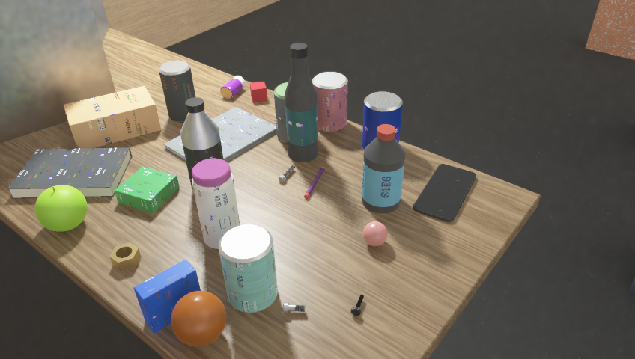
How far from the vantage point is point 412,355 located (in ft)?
2.293

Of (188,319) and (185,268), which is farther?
(185,268)

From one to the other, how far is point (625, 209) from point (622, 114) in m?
0.809

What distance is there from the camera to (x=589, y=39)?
335.2 centimetres

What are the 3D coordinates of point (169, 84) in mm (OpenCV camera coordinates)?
(-312, -201, 1115)

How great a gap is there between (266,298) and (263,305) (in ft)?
0.043

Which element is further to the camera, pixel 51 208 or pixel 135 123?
pixel 135 123

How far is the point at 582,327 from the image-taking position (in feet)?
5.622

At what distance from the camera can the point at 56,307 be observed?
1815mm

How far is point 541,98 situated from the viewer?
2900 millimetres

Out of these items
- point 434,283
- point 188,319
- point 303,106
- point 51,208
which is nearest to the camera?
point 188,319

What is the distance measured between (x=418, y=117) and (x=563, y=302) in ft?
4.119

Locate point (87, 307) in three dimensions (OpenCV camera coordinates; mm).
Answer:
(-785, 439, 1811)

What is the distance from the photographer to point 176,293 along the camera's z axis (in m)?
0.724

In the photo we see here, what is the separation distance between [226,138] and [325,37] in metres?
2.682

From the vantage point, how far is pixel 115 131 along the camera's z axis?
110.3 cm

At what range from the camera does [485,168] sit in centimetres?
240.0
